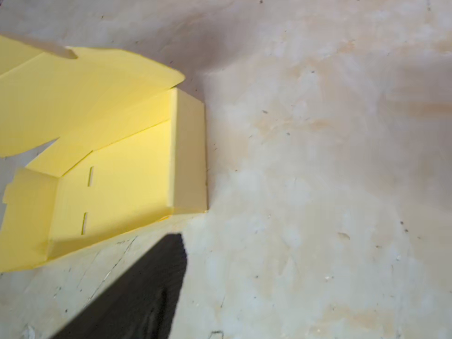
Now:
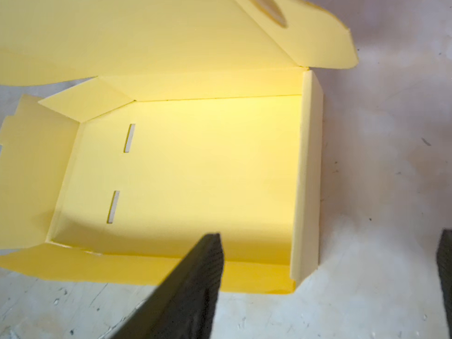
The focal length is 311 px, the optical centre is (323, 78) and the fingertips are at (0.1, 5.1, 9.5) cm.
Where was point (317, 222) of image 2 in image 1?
[203, 184]
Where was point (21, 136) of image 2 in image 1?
[18, 194]
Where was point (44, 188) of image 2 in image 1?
[39, 225]
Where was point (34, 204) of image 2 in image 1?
[33, 237]
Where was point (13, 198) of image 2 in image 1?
[17, 235]
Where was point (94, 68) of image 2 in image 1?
[48, 132]
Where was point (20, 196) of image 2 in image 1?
[23, 233]
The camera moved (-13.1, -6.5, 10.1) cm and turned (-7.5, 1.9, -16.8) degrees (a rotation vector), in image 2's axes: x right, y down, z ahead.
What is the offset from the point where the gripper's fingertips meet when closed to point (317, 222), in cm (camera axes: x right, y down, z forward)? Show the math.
Same point in image 1: (203, 184)
Lens distortion: small
Without the rotation = (203, 184) rotated by (7.5, -1.9, 16.8) degrees = (175, 102)
Shift in x = 175 - 317 = -142 px
Pixels from centre = 175 - 323 = -148 px
Depth = (focal length × move right - pixels from centre × move ahead) / shift = (311 × (-13.1) - (-148) × 10.1) / (-142) = (-4074.1 - (-1494.8)) / (-142) = -2579.3 / (-142) = 18.2 cm
Right of the camera ≈ -0.4 cm
Down from the camera ≈ 7.9 cm
From the fingertips = (right, down, depth) - fingertips = (-0.4, 7.9, 18.2) - (0.1, 5.1, 9.5) = (-0.5, 2.8, 8.7) cm
Between the fingers? no
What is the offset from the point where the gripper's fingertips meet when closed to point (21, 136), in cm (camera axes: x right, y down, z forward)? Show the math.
Same point in image 1: (18, 194)
Lens distortion: small, but non-square pixels can throw off triangulation
Depth ≈ 21.6 cm
Right of the camera ≈ -21.1 cm
Down from the camera ≈ 3.8 cm
From the fingertips = (right, down, depth) - fingertips = (-21.1, 3.8, 21.6) - (0.1, 5.1, 9.5) = (-21.2, -1.3, 12.1) cm
Between the fingers? no
